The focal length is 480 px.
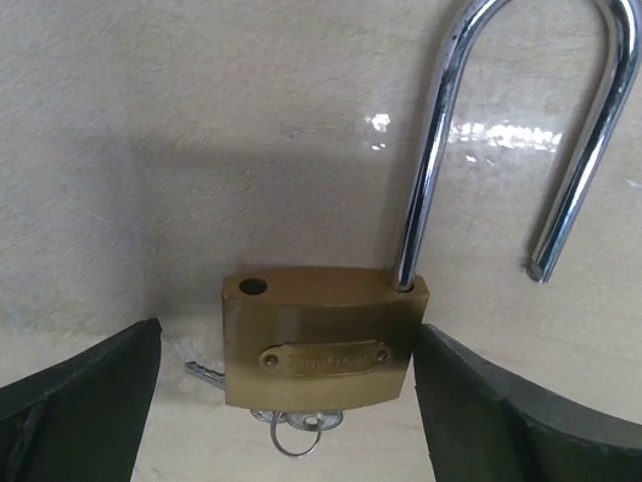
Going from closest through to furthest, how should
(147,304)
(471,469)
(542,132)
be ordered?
1. (471,469)
2. (542,132)
3. (147,304)

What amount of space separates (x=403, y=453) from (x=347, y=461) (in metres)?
0.023

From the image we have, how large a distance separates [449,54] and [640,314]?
11.0cm

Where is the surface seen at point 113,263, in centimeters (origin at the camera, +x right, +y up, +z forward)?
(-5.9, -0.6, 13.4)

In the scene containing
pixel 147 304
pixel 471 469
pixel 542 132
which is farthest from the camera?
pixel 147 304

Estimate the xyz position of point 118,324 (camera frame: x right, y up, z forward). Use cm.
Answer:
(-6.4, -2.6, 14.6)

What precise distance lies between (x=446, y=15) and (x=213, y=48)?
0.166ft

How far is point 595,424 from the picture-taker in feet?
0.243

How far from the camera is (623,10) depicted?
0.101 metres

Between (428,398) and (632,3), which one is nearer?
(632,3)

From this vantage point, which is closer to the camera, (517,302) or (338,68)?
(338,68)

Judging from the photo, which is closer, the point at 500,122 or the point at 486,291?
the point at 500,122

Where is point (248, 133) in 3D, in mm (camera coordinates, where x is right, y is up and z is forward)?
(-18, 26, 115)

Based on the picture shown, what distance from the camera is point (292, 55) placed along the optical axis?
10.5 cm

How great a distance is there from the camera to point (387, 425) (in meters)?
0.180

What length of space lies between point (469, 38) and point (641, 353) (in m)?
0.129

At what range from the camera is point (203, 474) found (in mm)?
193

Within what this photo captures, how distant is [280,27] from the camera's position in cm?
10.2

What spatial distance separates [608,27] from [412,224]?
61 mm

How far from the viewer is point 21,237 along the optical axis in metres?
0.128

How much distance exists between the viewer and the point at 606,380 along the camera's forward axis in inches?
6.70

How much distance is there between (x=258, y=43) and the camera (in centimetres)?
10.4
